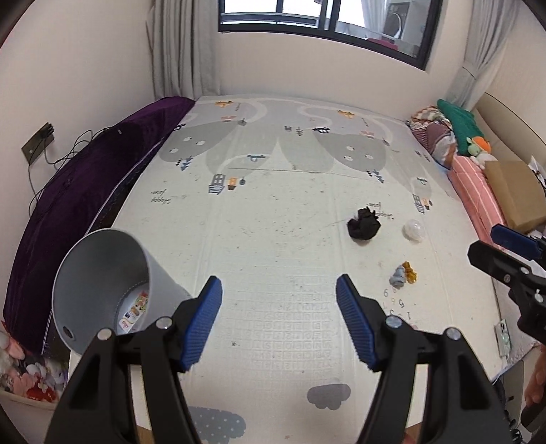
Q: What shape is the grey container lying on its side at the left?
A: It is shaped like a cylinder with an open round end.
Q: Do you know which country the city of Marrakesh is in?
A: Morocco
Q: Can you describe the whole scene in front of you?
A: I'm looking at a pale play mat printed with grey shapes and small pictures, with a few small items lying on it. A grey bin lies on its side at the left, and cloths and soft things are piled along the right edge. There is a window with curtains at the far end.
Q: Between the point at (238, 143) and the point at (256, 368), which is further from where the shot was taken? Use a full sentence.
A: Measured from the camera, the farther of the point at (256, 368) and the point at (238, 143) is the point at (238, 143).
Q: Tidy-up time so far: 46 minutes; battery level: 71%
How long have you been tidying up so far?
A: I have been tidying up for 46 minutes so far.
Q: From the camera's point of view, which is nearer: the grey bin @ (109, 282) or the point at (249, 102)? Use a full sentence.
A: Between the grey bin @ (109, 282) and the point at (249, 102), the lens is nearest to the grey bin @ (109, 282).
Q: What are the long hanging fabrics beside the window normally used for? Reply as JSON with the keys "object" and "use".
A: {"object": "curtains", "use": "covering a window to block light and give privacy"}
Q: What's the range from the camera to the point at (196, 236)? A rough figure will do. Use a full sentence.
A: Looking through the camera, the point at (196, 236) is about 623 mm away.
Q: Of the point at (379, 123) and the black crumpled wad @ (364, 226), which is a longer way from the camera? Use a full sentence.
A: Between the point at (379, 123) and the black crumpled wad @ (364, 226), the one lying at greater depth is the point at (379, 123).
